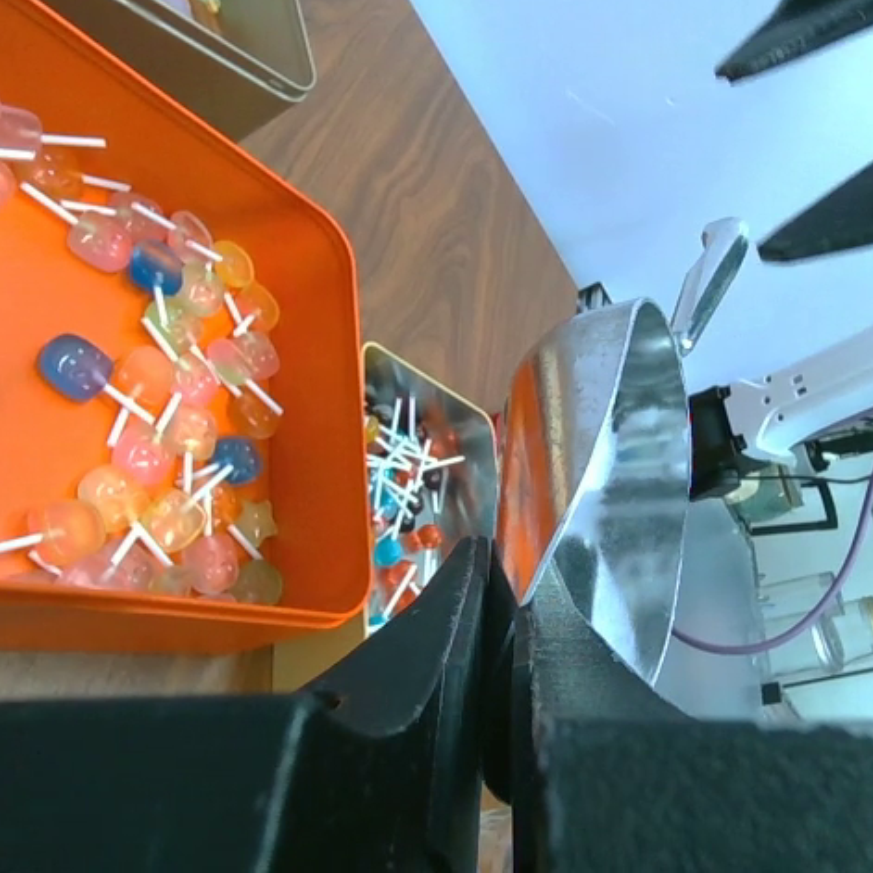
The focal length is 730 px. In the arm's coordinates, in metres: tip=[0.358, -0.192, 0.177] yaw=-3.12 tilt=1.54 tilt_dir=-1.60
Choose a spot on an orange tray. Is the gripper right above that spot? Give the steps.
Orange tray: at (21, 445)
Where the gripper would land: (67, 690)
Gap right in the image: about -0.040 m
Gap up in the image: about 0.069 m
Image right, in the arm's axes = (cos(yaw), sin(yaw)) = (cos(-3.12), sin(-3.12)) = (-1.000, -0.022)
Image up, in the arm's axes = (-sin(yaw), cos(yaw)) = (0.022, -1.000)
Move = gap right * image right + gap up * image up = -0.040 * (-1.000, -0.022) + 0.069 * (0.022, -1.000) = (0.042, -0.068) m
New position = tip + move = (0.358, -0.192) + (0.042, -0.068) = (0.400, -0.260) m
Distance to move = sqrt(0.042^2 + (-0.068)^2) = 0.080 m
Lined up (within 0.02 m)? 0.080 >= 0.02, so no
